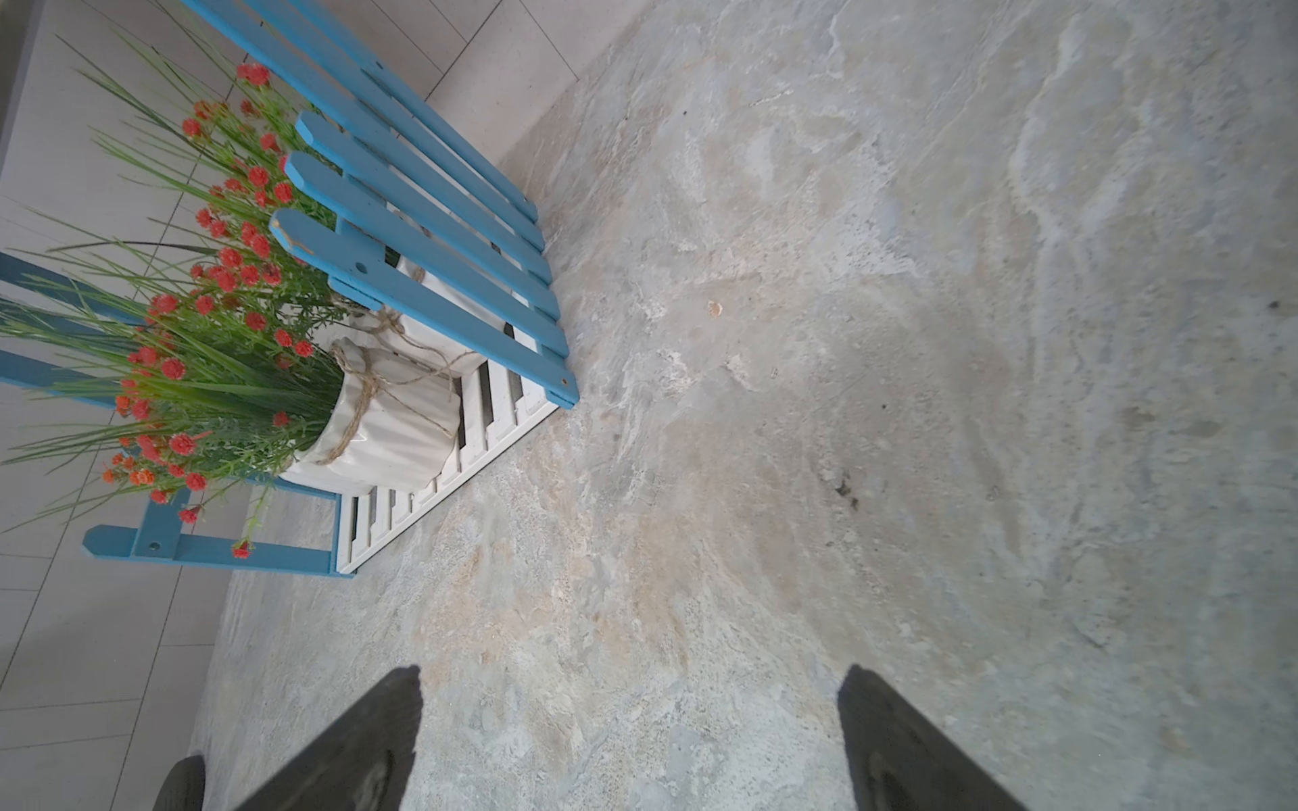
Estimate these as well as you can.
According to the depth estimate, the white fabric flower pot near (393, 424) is 30.9 centimeters from the camera.
